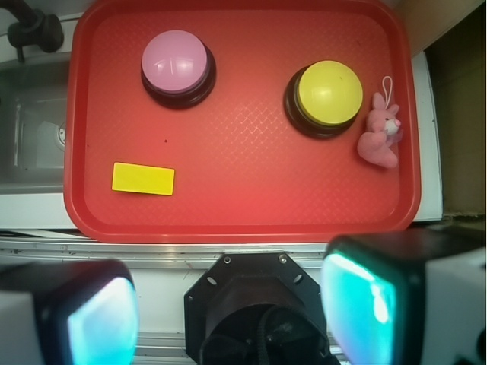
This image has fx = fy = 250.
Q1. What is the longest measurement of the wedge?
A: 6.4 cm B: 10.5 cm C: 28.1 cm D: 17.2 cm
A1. A

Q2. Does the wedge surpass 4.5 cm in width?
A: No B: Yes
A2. A

